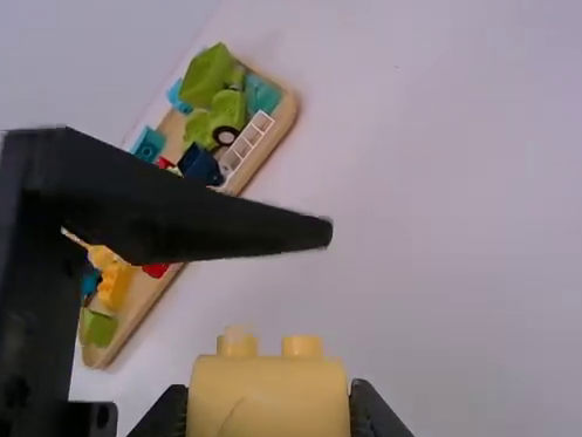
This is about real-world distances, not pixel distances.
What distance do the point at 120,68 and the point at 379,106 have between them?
0.50 meters

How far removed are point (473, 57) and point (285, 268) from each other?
208 mm

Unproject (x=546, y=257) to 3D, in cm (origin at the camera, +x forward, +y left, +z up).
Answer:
(24.4, -13.2, -2.0)

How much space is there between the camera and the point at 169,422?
0.237ft

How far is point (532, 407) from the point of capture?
0.22 m

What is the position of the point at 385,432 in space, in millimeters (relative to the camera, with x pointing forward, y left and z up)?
(69, -14, -33)

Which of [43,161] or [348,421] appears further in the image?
[43,161]

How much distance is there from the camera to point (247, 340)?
0.11m

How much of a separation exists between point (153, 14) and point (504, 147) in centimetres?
59.9

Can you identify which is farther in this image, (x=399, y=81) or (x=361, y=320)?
(x=399, y=81)

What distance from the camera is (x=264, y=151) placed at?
0.45 m

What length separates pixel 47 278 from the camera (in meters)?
0.12

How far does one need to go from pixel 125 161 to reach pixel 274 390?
68mm

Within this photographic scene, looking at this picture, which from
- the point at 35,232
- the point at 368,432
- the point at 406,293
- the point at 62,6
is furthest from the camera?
the point at 62,6

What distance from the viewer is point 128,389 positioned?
0.45 m

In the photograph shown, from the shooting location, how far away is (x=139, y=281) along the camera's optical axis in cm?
51.6

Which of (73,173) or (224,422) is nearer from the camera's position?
(224,422)

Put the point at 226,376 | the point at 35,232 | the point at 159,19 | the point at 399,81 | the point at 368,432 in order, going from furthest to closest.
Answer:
the point at 159,19 > the point at 399,81 > the point at 35,232 > the point at 226,376 > the point at 368,432

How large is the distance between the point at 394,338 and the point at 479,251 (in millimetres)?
71

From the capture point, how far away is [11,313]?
10.3cm

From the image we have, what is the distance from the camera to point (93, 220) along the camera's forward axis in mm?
127

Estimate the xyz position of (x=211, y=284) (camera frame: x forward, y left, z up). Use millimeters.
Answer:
(429, 76, -62)

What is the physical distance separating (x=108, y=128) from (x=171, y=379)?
0.49 metres
